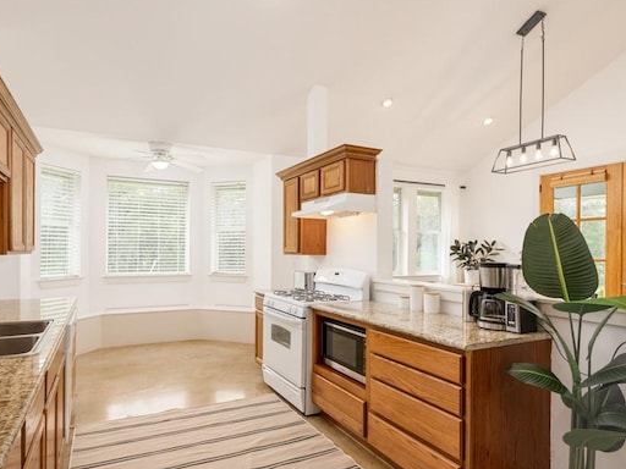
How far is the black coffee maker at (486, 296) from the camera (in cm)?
217.6
